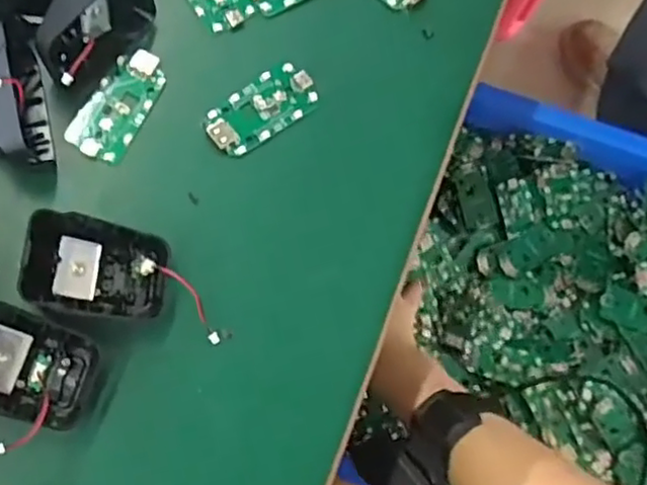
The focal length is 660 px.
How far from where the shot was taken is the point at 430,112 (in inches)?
14.80

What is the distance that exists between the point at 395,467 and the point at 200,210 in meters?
0.239

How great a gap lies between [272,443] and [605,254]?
0.480 metres

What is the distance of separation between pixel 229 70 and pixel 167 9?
5.0 cm

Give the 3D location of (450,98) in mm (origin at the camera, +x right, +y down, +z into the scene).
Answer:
(66, -79, 381)

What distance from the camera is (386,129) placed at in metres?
0.368

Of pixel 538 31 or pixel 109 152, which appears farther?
pixel 538 31

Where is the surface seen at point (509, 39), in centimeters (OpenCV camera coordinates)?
(33.6, -38.0, 132.7)

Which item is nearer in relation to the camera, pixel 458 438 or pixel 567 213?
pixel 458 438

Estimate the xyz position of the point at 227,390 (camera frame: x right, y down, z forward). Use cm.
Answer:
(-4.7, 7.1, 31.3)

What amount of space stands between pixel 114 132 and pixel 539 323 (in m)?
0.465

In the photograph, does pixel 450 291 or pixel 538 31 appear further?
pixel 538 31

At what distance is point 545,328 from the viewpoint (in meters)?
0.656

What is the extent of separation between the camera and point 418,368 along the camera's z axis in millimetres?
507

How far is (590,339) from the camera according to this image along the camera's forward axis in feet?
2.158

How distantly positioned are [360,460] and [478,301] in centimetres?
24.1

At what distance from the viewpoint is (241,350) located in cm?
31.8

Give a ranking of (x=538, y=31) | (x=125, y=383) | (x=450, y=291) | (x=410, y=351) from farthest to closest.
(x=538, y=31)
(x=450, y=291)
(x=410, y=351)
(x=125, y=383)

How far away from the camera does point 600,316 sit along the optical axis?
0.662 m

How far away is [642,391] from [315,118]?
438 millimetres

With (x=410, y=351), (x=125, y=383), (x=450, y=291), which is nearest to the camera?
(x=125, y=383)

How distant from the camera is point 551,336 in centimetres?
65.1

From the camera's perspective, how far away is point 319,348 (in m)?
0.328
